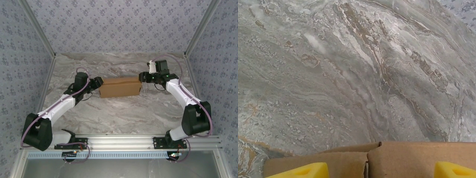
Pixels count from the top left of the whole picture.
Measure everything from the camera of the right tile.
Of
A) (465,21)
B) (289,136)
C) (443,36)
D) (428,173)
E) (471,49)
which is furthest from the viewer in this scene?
(465,21)

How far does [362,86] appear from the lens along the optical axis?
0.30 meters

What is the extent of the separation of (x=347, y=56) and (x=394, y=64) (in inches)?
3.74

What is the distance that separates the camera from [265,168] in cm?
19.9

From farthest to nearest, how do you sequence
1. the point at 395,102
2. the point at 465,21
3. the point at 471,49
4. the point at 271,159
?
the point at 465,21 → the point at 471,49 → the point at 395,102 → the point at 271,159

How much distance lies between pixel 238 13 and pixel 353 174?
21.1 cm

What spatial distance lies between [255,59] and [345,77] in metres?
0.11

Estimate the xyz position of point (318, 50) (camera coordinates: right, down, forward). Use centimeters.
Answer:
(-4.9, -4.9, 27.1)

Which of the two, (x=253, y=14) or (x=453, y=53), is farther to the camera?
(x=453, y=53)

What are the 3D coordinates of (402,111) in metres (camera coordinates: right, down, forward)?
(0.075, 0.038, 0.331)

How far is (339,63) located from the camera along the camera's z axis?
28.5 cm

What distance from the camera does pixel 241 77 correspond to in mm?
213

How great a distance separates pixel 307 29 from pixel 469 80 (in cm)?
42.5

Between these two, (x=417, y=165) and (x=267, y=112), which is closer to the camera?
(x=417, y=165)

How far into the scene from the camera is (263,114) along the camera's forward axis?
0.21 m

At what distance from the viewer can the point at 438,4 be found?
504mm

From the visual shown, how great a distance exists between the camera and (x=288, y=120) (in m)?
0.23

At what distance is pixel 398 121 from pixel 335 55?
0.460 feet

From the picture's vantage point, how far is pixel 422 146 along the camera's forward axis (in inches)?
4.33

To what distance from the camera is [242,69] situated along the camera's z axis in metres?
0.21

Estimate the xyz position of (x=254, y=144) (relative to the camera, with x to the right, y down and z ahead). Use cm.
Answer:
(-9.7, 5.3, 20.3)

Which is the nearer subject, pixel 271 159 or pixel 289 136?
pixel 271 159

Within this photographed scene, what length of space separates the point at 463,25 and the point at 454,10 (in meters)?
0.05
